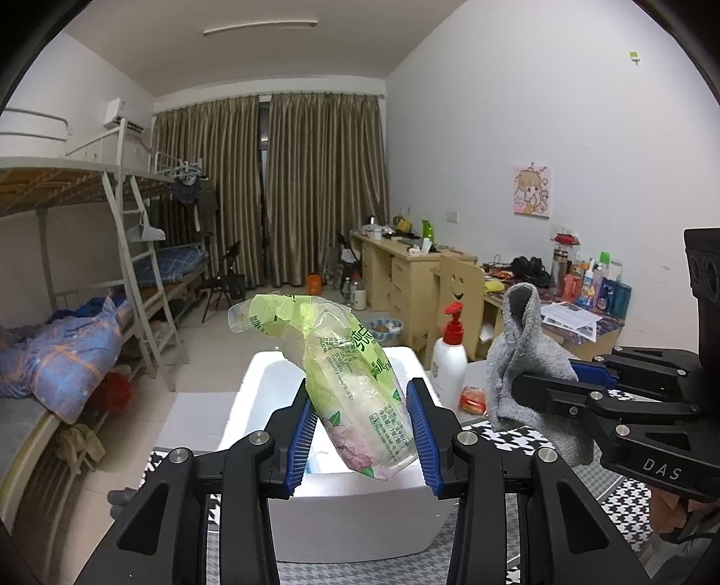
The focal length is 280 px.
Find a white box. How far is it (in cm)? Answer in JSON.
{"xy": [405, 500], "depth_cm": 14.6}
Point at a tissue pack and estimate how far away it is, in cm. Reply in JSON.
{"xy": [355, 386], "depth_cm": 10.0}
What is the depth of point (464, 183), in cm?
193.2
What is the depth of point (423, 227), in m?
2.562
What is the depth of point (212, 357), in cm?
194.1
